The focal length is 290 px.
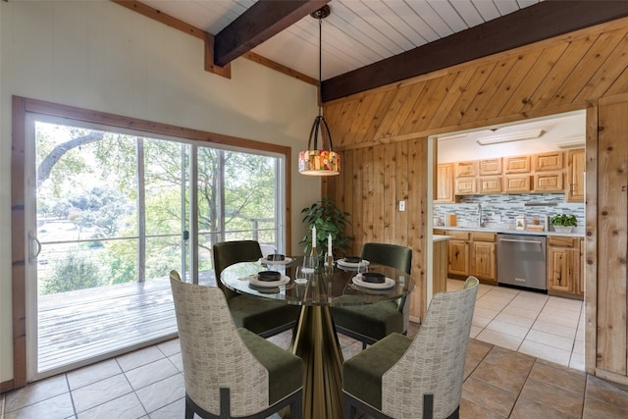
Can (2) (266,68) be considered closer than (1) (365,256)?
No

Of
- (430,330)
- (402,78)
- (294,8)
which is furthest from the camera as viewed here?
(402,78)

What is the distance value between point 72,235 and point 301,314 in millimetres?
2028

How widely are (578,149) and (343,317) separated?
4701 millimetres

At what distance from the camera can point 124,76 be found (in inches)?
99.3

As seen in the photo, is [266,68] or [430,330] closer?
[430,330]

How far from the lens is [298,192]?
12.9ft

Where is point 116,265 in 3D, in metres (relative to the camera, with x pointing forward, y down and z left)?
(2.69, 0.51, 1.81)

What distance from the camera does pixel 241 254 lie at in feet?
9.11

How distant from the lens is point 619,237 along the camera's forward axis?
222 cm

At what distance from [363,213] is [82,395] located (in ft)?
10.5

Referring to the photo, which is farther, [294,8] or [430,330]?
[294,8]

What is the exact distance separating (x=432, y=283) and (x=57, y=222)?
362 cm

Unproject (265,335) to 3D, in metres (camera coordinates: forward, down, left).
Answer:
(2.22, 0.95, 0.37)

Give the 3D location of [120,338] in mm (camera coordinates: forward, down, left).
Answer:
(2680, 1172, 1767)

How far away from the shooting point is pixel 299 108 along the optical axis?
13.0 ft

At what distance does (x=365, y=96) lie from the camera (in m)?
3.75

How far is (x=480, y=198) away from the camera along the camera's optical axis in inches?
221

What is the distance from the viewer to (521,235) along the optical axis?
14.8 ft

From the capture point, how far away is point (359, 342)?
2.83m

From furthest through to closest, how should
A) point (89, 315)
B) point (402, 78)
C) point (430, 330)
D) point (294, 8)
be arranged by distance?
point (402, 78), point (89, 315), point (294, 8), point (430, 330)

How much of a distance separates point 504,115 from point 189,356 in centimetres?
310

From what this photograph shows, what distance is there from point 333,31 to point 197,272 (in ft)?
9.11
